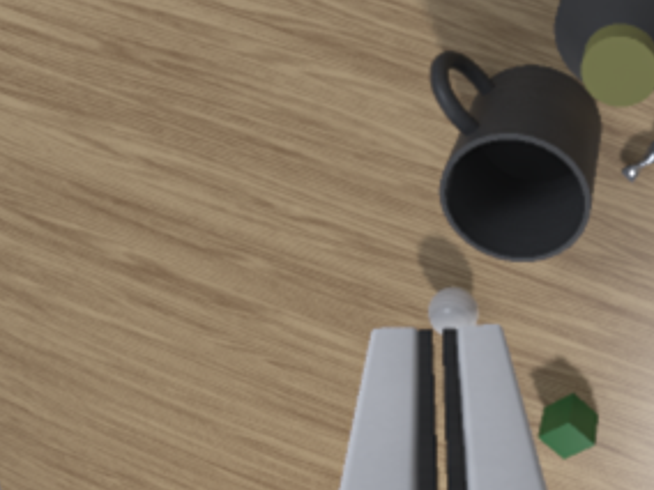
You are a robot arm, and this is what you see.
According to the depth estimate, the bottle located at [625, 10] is 309 millimetres from the camera.
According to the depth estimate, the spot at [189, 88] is 542 millimetres from the camera.
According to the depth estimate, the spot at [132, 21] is 526 millimetres from the camera.
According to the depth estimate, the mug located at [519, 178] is 495 millimetres from the camera.
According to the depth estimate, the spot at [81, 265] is 687 millimetres from the camera.
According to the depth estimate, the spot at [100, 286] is 695 millimetres from the camera.
